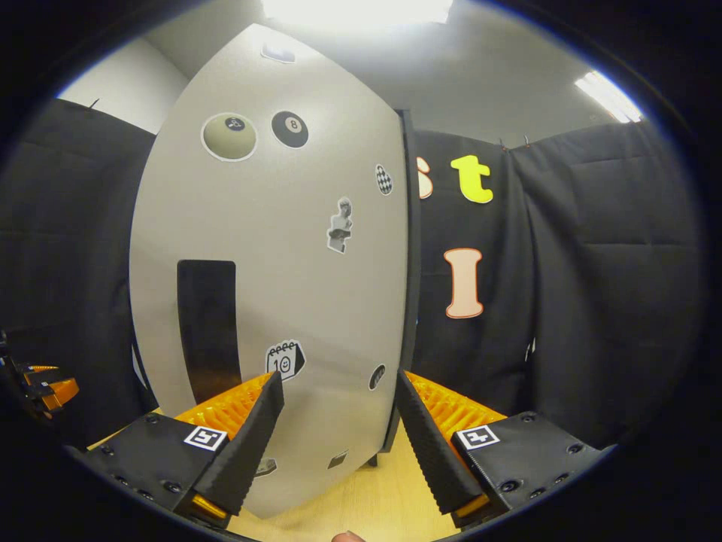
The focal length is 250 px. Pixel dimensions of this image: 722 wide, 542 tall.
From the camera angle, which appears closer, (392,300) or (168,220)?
(168,220)

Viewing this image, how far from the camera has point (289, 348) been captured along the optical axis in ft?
0.590

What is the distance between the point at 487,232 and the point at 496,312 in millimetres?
377

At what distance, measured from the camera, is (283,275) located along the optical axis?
175mm

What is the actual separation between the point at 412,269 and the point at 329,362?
0.204 m

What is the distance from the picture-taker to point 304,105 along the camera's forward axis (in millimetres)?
180

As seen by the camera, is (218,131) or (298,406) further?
(298,406)

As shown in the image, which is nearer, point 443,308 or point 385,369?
point 385,369

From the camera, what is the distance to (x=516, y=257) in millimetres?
875

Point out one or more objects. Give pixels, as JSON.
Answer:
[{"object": "matt black handle", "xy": [207, 327]}]

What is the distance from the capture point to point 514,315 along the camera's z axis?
83.6 cm

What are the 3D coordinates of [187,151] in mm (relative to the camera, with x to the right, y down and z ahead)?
(-104, -86, 103)

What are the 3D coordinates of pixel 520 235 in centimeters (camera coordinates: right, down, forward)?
(70.7, -18.0, 88.5)

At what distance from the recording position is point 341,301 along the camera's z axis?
23.4 cm

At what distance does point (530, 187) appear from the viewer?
873 mm

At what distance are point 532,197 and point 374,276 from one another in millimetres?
1059

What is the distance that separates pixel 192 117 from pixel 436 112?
139.9 cm

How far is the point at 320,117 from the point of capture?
200 millimetres
